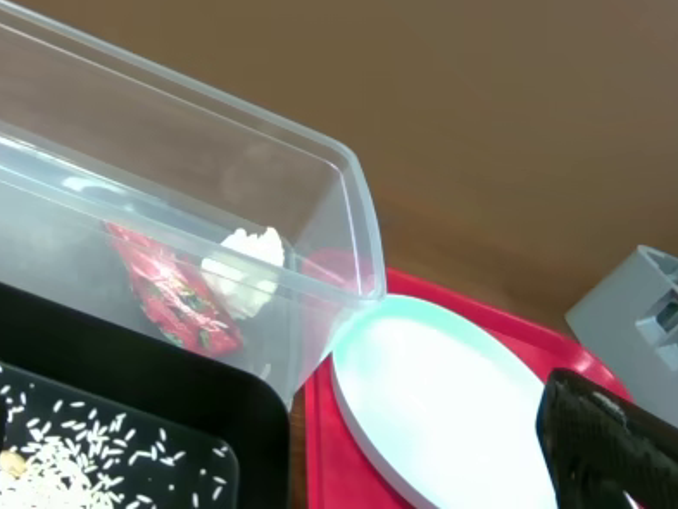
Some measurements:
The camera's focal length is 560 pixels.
Let me know the depth of the plate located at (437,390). Tell me briefly.
Answer: I'd estimate 0.382 m.
Along the direction of approach, how far does the red tray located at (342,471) lie ahead of the tips? Tell me briefly.
Answer: Roughly 0.135 m.
Tell me whether the plate sits left of the fingers. (yes/no)
Answer: No
From the wrist camera, does the red tray show up left or right of the gripper? Tell me briefly.
Answer: Looks like right.
Quick one: in the hand's frame, is the red tray up or down from the tool line, and how far? Tell me briefly.
Answer: 0.192 m down relative to the gripper axis.
